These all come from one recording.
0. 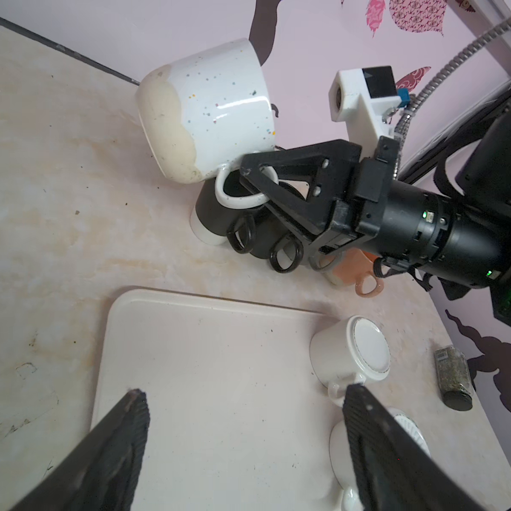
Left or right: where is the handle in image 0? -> right
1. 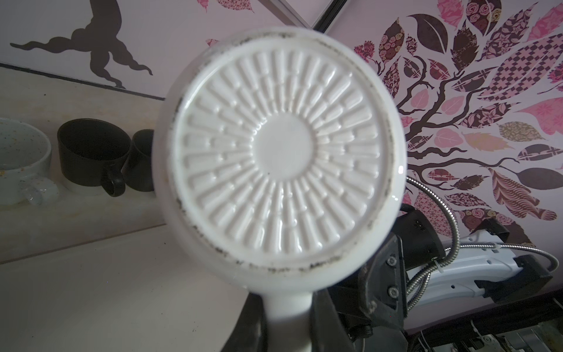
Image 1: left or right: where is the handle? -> left
